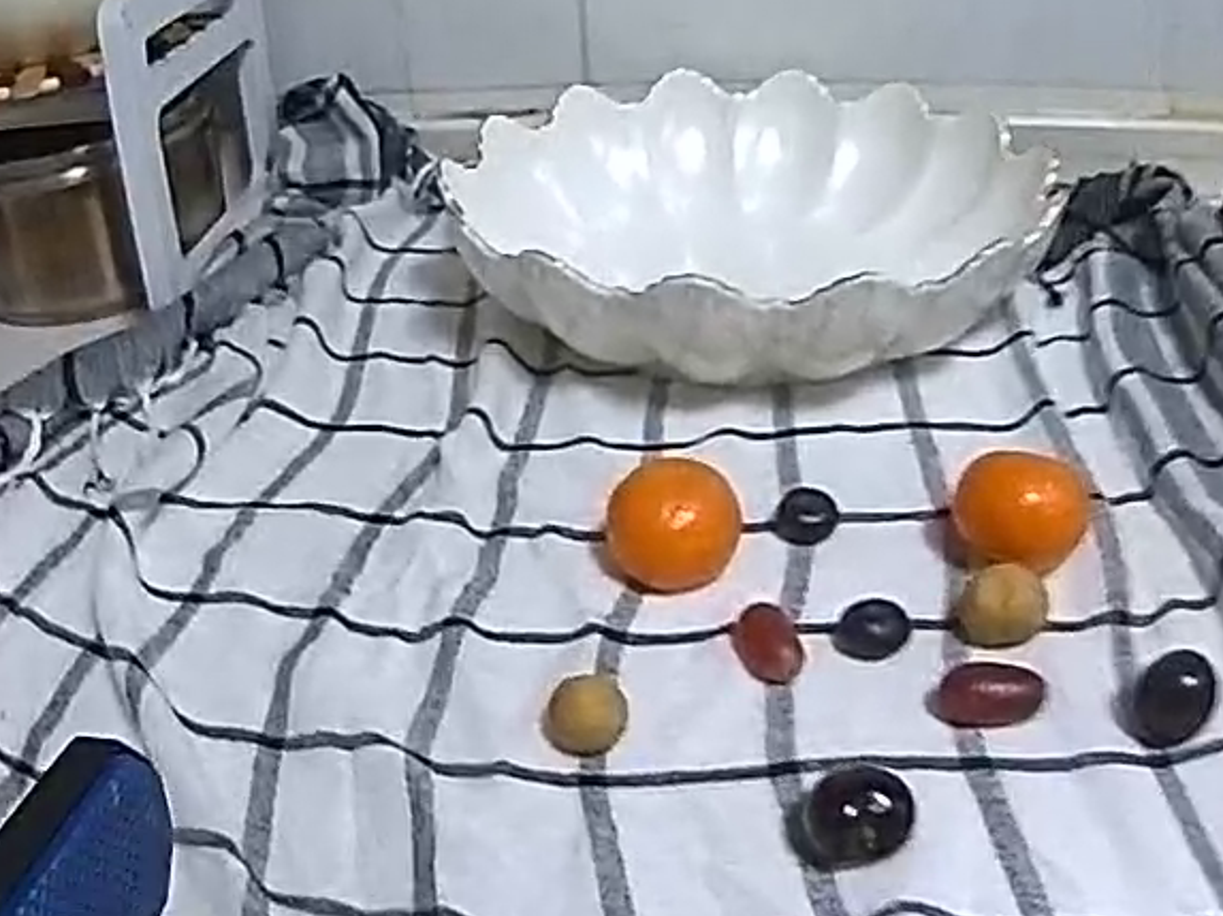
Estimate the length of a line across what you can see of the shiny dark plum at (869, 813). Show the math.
Physical size ~ 3.3 cm
Opposite edges: (786, 826), (915, 807)
Size in the image = sqrt((915 - 786)**2 + (826 - 807)**2) = 130 px
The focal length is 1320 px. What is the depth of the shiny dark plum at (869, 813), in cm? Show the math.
Distance from the camera = focal length * physical size / size in the image = 1320 * 3.3 / 130 = 33.5 cm
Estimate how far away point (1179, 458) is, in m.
0.464
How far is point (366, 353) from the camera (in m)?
0.590
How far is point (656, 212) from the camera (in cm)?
68.1
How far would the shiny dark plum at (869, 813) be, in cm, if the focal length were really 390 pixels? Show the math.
Distance from the camera = focal length * physical size / size in the image = 390 * 3.3 / 130 = 9.9 cm
